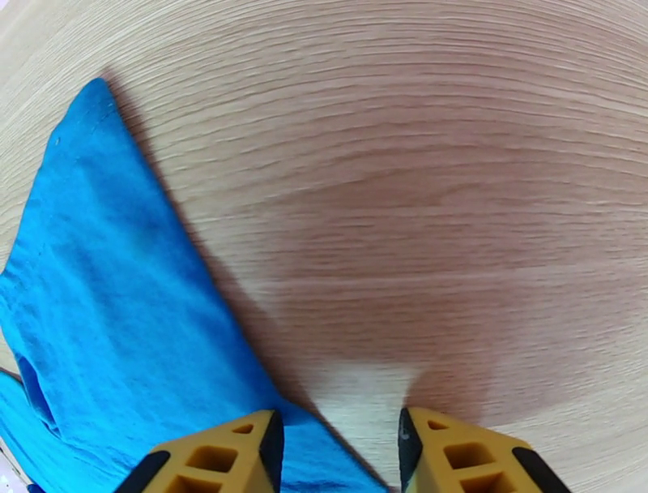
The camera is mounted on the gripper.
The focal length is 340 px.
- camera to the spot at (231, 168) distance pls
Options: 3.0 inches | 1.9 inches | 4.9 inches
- 3.0 inches
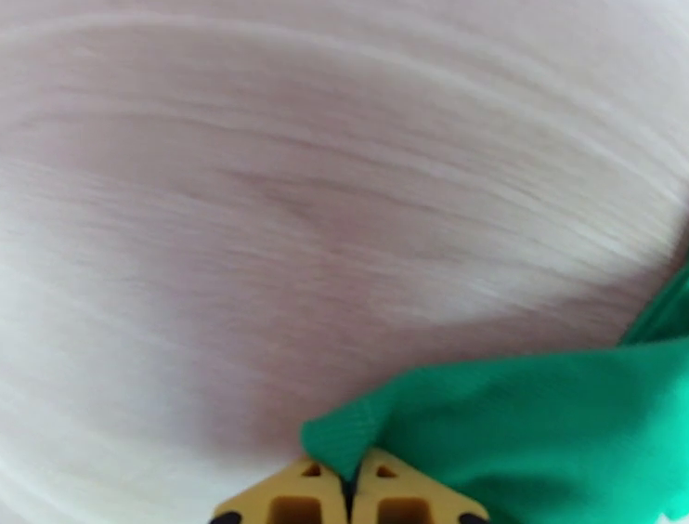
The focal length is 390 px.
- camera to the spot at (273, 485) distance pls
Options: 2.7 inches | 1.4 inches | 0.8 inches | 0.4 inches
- 2.7 inches
